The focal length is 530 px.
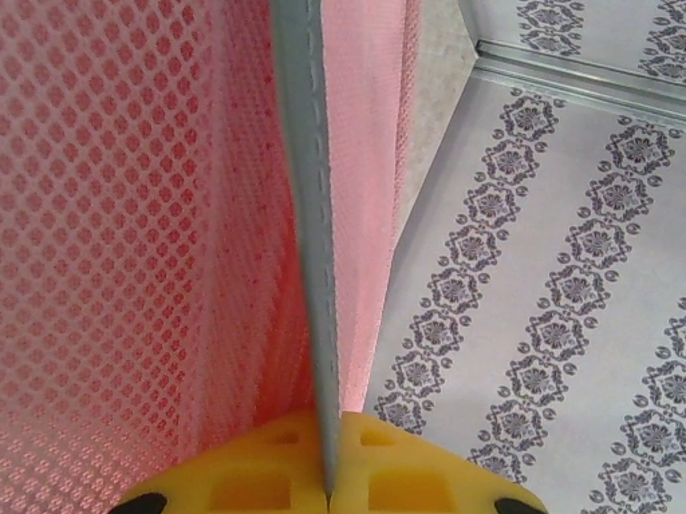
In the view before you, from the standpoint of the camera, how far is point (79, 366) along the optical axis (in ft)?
0.308

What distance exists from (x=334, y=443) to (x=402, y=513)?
14mm

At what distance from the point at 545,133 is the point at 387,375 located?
1.222 feet

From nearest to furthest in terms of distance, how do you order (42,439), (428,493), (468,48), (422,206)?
(428,493), (42,439), (468,48), (422,206)

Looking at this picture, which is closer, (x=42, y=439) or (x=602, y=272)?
(x=42, y=439)

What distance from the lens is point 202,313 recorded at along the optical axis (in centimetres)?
10.4

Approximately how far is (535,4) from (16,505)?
0.610 m

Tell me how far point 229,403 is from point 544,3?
571 millimetres

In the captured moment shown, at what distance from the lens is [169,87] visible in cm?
8.7

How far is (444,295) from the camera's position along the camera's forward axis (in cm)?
69.3

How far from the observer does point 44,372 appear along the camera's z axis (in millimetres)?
91

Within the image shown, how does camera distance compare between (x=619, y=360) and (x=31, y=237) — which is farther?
(x=619, y=360)

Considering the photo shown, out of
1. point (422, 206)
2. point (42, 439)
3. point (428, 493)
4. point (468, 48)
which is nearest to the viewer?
point (428, 493)

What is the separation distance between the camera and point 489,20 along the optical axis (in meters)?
0.613

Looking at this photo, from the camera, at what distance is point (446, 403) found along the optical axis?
678mm

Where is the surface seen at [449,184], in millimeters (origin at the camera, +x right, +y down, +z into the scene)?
(141, -97, 704)

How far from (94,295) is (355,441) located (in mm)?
52

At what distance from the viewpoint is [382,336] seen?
716 mm

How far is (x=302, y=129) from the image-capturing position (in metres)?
0.065

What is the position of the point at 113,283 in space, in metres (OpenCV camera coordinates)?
(-0.041, 0.005, 0.093)

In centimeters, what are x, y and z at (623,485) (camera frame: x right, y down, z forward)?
(31.4, 25.5, 59.9)

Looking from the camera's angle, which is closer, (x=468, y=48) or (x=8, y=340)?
(x=8, y=340)

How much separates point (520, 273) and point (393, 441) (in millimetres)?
620
